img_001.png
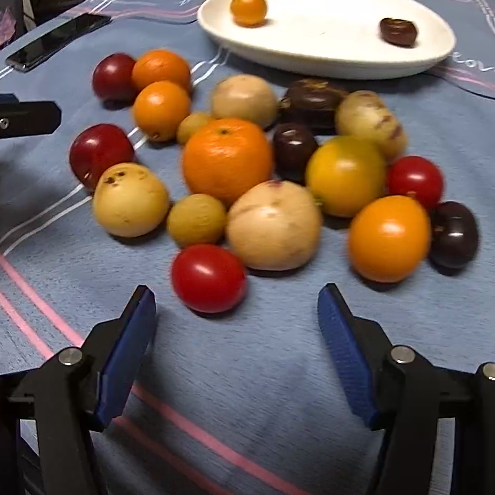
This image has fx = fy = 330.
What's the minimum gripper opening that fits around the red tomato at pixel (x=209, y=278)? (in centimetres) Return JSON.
{"value_cm": 2.9}
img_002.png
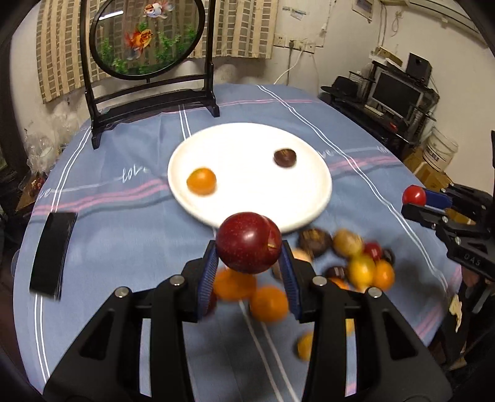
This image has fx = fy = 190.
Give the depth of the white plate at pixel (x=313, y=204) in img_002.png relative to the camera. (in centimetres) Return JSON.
{"value_cm": 26.3}
